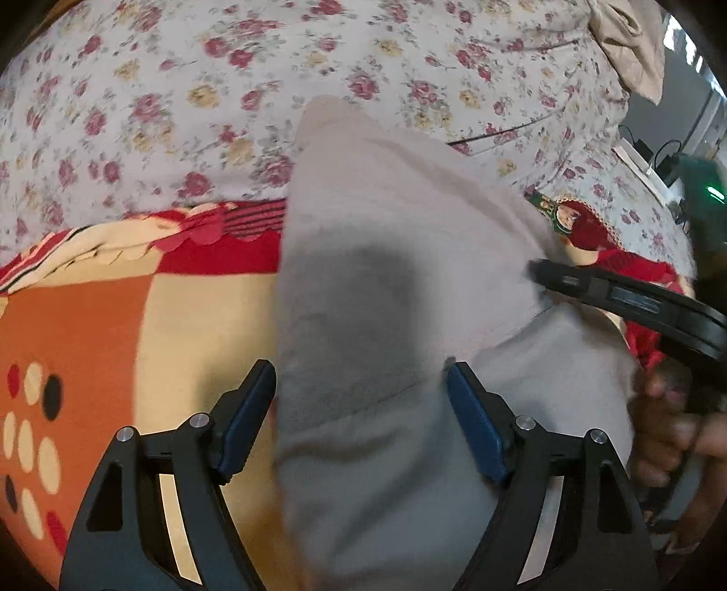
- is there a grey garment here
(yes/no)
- yes
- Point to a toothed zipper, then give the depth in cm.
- I don't see any toothed zipper in this image.
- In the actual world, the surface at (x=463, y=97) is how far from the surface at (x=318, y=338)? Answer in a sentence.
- Taking depth into account, the surface at (x=463, y=97) and the surface at (x=318, y=338) are 28.5 cm apart.
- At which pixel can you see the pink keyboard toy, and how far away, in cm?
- I can't see the pink keyboard toy here.
